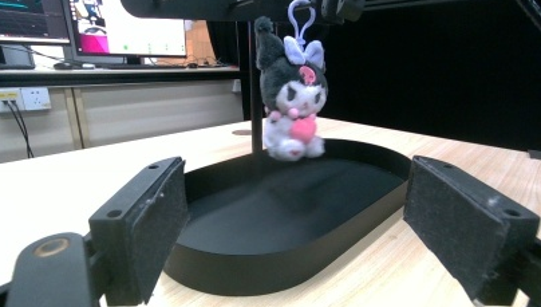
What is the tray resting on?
The tray is resting on a light wood-grain table.
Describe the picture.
A small black, white and pink plush keychain hangs by a black tray on a light wooden table, with black gripper jaws on either side and monitors in the background.
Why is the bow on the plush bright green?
The bow isn't green; it is a pale lavender color.
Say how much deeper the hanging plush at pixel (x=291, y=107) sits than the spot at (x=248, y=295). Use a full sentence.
The range offset of the hanging plush at pixel (x=291, y=107) beyond the spot at (x=248, y=295) is 9.8 cm.
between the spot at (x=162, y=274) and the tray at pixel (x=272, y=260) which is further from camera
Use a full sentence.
Looking at the spot at (x=162, y=274) and the tray at pixel (x=272, y=260), the one further back is the spot at (x=162, y=274).
